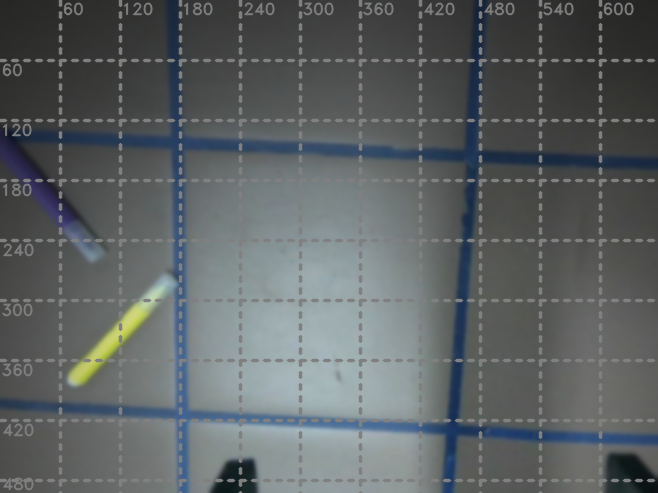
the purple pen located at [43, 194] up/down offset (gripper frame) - Up 0.079 m.
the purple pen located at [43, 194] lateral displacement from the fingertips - Left 0.294 m.
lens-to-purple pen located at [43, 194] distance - 0.468 m.
